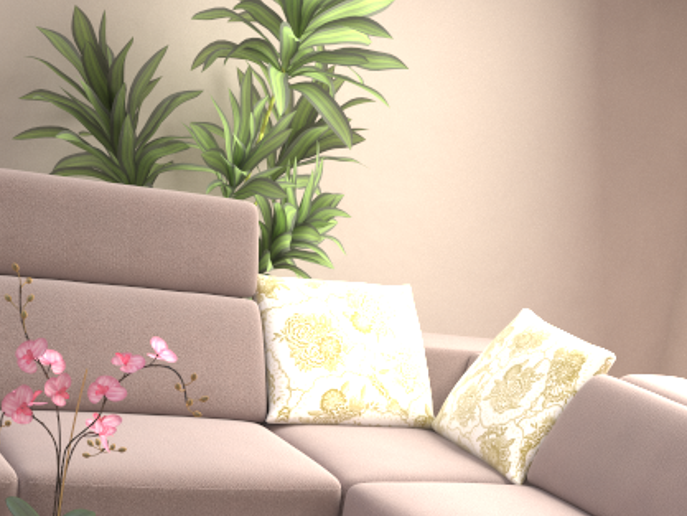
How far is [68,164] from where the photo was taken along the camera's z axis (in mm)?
4777

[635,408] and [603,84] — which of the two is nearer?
[635,408]

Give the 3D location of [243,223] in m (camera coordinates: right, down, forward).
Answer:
(-0.27, -0.08, 4.24)

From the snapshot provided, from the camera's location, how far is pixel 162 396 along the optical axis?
399cm

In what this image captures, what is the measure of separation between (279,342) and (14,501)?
1714 millimetres

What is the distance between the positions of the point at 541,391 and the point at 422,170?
1.66 meters

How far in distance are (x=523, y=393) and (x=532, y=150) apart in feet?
5.99

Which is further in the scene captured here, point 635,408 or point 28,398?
point 635,408

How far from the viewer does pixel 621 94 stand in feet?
18.9

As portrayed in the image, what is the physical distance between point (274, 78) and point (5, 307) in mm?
1042

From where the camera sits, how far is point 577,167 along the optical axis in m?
5.75

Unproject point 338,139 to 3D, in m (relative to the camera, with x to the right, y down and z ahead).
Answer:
(-0.01, -0.36, 4.94)

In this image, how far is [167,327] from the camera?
4059mm

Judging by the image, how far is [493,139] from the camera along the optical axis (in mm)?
5574

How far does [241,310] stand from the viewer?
419 cm

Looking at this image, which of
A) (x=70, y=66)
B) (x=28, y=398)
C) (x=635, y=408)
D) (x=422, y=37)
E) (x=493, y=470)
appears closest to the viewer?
(x=28, y=398)

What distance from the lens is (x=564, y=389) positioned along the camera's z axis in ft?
12.9

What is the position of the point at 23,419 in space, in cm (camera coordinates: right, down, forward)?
(-50, 26, 239)

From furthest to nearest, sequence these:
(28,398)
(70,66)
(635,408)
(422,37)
(422,37) → (70,66) → (635,408) → (28,398)

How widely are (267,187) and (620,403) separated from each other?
1.27m

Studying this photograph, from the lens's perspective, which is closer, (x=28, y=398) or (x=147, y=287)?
(x=28, y=398)

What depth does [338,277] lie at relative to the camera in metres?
5.41

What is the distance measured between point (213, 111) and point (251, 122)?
805mm
